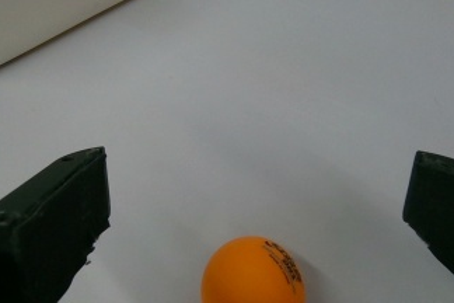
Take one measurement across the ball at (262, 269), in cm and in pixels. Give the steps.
Real size ~ 3.5 cm
Edges: (205, 269), (299, 269)
Size in pixels = 299 - 205 = 94 px
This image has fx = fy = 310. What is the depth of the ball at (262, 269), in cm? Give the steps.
Depth = focal length * real size / size in pixels = 310 * 3.5 / 94 = 11.5 cm
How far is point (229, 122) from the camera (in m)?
0.201
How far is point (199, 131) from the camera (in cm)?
19.9
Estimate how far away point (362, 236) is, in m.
0.146
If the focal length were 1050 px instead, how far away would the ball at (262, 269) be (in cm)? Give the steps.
Depth = focal length * real size / size in pixels = 1050 * 3.5 / 94 = 39.1 cm
